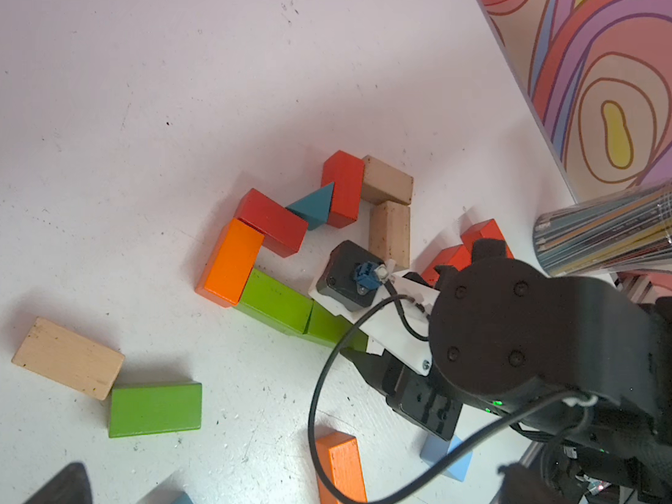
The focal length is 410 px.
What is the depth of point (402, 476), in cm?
38.1
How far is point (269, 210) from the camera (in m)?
0.341
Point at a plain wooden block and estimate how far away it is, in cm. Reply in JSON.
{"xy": [68, 358], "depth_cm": 25.9}
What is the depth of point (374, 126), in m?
0.444
